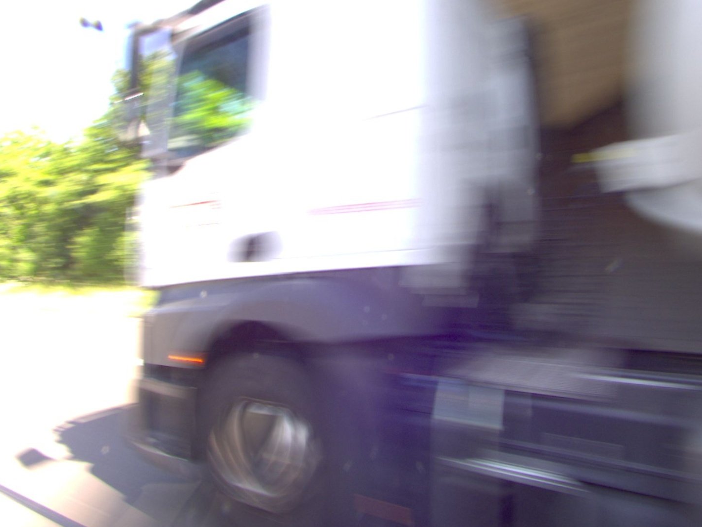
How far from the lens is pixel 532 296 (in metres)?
1.80

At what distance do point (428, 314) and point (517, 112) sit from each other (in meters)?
0.84

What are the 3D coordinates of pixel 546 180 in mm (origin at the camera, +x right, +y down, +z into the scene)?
(742, -302, 1825)

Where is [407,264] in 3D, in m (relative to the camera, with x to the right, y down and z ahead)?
(0.25, 0.00, 2.13)

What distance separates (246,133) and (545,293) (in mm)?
1646

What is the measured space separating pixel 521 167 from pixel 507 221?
21 cm

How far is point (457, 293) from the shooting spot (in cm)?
189

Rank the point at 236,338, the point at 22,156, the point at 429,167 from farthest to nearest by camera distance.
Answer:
the point at 22,156 → the point at 236,338 → the point at 429,167

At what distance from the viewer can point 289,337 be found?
2.32 metres

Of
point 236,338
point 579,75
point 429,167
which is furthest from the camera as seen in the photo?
point 236,338

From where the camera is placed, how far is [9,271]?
91.1 feet

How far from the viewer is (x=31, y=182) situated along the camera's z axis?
1026 inches

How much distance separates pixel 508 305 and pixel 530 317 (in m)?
0.09

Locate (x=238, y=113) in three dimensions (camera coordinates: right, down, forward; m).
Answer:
(-0.59, -0.76, 2.53)

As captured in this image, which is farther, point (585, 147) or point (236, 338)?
point (236, 338)

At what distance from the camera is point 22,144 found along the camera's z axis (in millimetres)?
32197

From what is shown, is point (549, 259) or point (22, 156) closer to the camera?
point (549, 259)

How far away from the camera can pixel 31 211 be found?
29702mm

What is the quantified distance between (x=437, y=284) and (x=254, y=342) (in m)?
1.05

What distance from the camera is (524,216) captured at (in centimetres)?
187

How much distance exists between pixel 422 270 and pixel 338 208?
514 mm

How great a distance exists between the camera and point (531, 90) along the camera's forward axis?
5.97 feet

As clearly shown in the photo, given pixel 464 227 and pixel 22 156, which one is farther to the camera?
pixel 22 156
